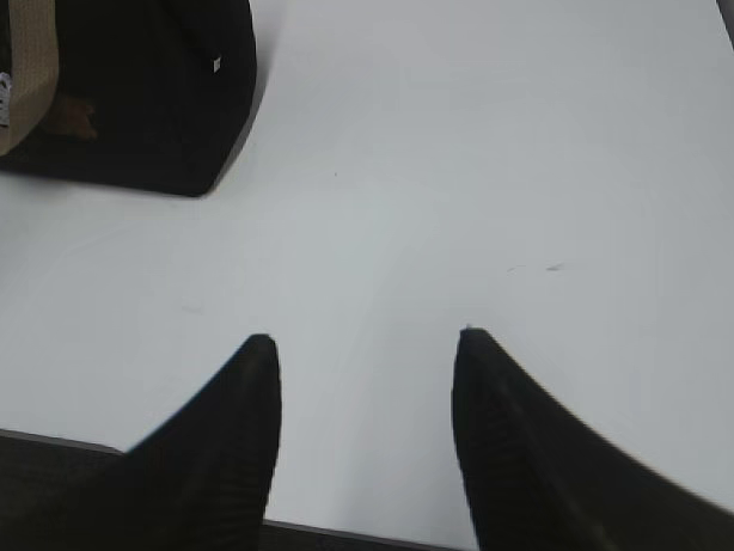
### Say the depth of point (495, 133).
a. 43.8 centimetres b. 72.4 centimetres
a. 43.8 centimetres

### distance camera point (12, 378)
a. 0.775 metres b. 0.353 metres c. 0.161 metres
b. 0.353 metres

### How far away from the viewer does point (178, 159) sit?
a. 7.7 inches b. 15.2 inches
b. 15.2 inches

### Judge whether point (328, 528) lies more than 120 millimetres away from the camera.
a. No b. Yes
b. Yes

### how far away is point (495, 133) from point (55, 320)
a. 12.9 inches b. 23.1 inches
a. 12.9 inches

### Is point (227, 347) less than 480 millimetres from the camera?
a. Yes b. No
a. Yes

